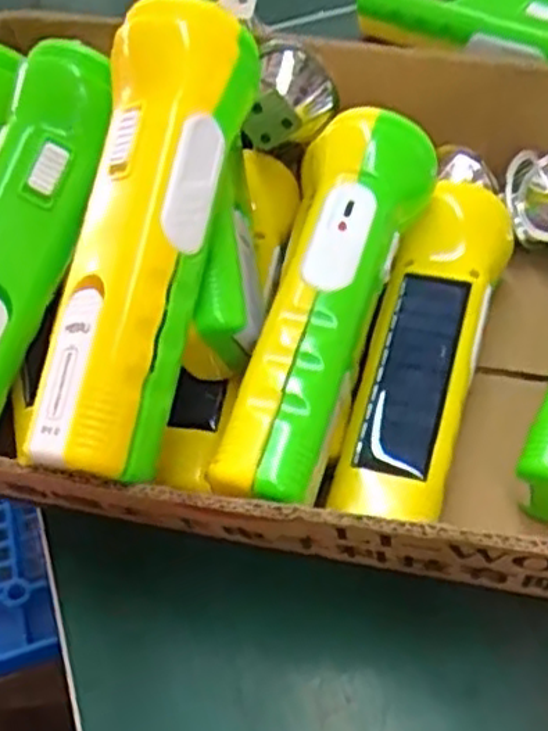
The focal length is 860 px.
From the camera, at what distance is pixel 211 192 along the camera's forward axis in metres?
0.300

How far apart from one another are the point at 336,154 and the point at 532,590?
0.179 m

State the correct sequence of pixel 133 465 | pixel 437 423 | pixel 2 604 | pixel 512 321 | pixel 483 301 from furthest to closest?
pixel 2 604, pixel 512 321, pixel 483 301, pixel 437 423, pixel 133 465

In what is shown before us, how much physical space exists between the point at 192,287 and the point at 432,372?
0.101 meters

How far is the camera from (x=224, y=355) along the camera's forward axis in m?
0.321

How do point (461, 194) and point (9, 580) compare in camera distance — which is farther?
point (9, 580)

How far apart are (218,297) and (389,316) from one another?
0.268 ft

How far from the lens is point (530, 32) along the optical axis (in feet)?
1.522

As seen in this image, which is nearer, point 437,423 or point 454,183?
point 437,423

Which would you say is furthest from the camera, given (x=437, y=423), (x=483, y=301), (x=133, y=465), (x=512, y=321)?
(x=512, y=321)

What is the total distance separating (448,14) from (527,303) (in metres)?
0.184

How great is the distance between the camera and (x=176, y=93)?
295 millimetres

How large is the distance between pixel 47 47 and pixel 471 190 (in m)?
0.181

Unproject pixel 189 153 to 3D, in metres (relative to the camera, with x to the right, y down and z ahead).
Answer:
(-0.028, -0.071, 0.295)

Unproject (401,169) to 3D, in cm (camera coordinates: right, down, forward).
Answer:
(4.9, -7.5, 33.5)

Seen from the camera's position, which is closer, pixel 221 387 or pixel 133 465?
pixel 133 465

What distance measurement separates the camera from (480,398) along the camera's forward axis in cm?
36.9

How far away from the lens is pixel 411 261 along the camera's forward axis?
36.2 centimetres

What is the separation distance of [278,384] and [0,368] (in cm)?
10.7

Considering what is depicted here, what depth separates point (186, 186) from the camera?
0.967 feet

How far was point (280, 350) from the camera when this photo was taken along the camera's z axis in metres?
0.299

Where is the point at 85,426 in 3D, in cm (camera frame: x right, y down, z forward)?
(-5.9, 1.9, 27.4)

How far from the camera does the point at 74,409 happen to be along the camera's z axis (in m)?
0.276
